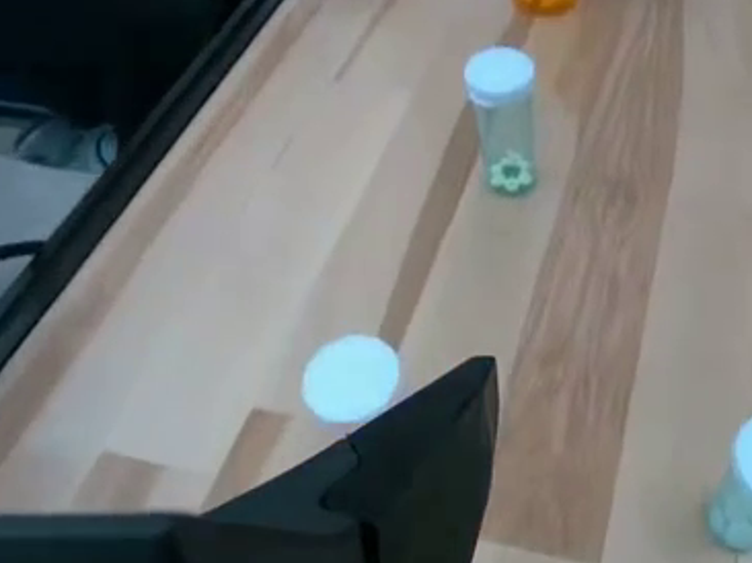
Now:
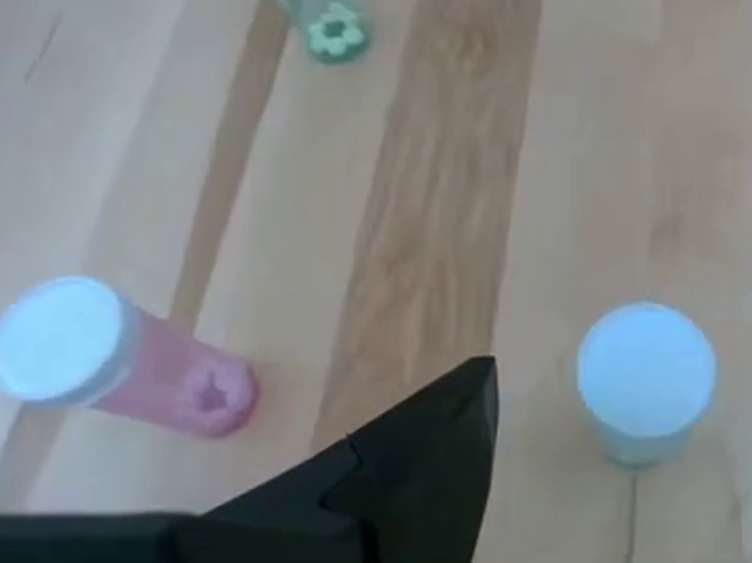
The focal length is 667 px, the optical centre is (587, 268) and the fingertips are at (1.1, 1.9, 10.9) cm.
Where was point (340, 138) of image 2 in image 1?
[508, 255]
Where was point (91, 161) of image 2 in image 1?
[309, 248]
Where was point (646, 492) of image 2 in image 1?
out of view
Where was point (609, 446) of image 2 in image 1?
[716, 532]
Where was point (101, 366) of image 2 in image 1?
[383, 403]
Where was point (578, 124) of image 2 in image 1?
[698, 270]
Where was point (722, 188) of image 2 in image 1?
out of view
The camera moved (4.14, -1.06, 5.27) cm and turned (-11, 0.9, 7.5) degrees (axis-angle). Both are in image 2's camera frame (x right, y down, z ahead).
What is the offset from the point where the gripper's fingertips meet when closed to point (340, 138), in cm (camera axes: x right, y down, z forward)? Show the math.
Match in image 1: (508, 255)
Lens distortion: small
Corrected for the turn = (508, 255) rotated by (11, -0.9, -7.5) degrees = (486, 137)
Shift in x = 486 - 340 = 146 px
Pixels from centre = 486 - 587 = -101 px
Depth = (focal length · move right - pixels from centre · move ahead) / shift = (667 · 4.14 - (-101) · 5.27) / 146 = (2761.38 - (-532.27)) / 146 = 3293.65 / 146 = 22.6 cm
Right of the camera = (x - centre x) · depth / focal length = (340 - 587) · 22.6 / 667 = -8.4 cm
Down from the camera = (y - centre y) · depth / focal length = (138 - 268) · 22.6 / 667 = -4.4 cm
Offset = (right, down, depth) - fingertips = (-8.4, -4.4, 22.6) - (1.1, 1.9, 10.9) = (-9.5, -6.3, 11.7) cm
Would the fingertips close on that exact spot? no
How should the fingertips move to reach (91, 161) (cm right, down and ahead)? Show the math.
Match in image 1: (309, 248)
Lens distortion: small
Corrected for the turn = (309, 248) rotated by (11, -0.9, -7.5) degrees = (282, 156)
Shift in x = 282 - 91 = 191 px
Pixels from centre = 282 - 587 = -305 px
Depth = (focal length · move right - pixels from centre · move ahead) / shift = (667 · 4.14 - (-305) · 5.27) / 191 = (2761.38 - (-1607.35)) / 191 = 4368.73 / 191 = 22.9 cm
Right of the camera ≈ -17.3 cm
Down from the camera ≈ -3.7 cm
Offset = (right, down, depth) - fingertips = (-17.3, -3.7, 22.9) - (1.1, 1.9, 10.9) = (-18.4, -5.6, 12.0) cm
Would the fingertips close on that exact spot? no
